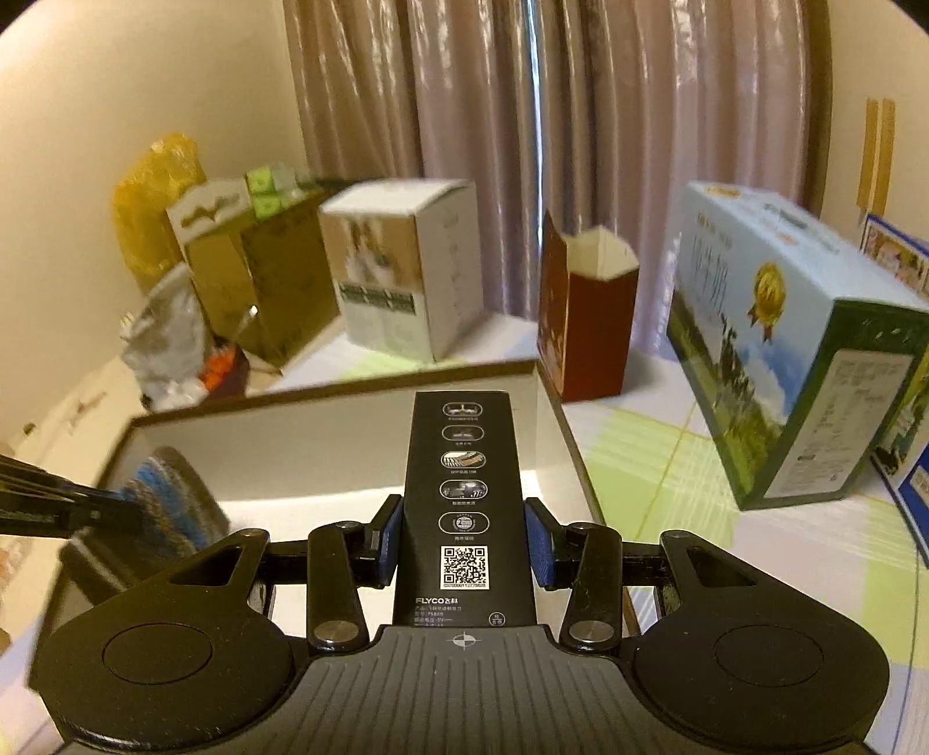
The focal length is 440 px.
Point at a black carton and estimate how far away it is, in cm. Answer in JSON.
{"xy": [463, 570], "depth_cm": 10.1}
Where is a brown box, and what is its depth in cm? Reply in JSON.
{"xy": [591, 268], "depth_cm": 35.3}
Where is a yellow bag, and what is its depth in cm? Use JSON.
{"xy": [169, 169], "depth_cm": 101.4}
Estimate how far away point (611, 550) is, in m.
0.08
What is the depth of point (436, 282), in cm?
44.9
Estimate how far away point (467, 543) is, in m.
0.11
